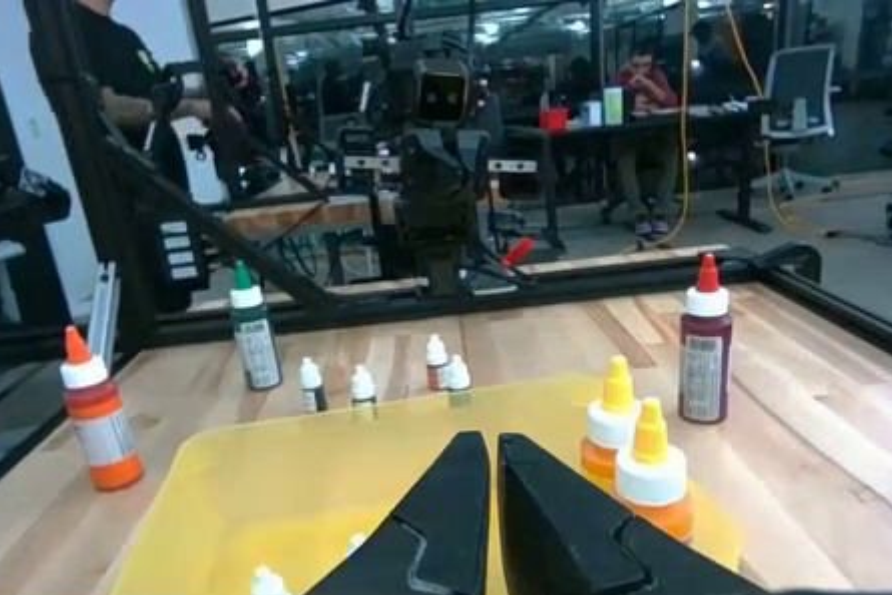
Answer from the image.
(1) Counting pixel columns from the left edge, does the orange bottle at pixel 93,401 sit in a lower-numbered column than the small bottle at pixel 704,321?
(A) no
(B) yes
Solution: B
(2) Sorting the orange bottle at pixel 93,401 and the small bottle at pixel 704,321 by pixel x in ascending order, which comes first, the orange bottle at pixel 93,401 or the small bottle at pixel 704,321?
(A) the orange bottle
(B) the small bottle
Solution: A
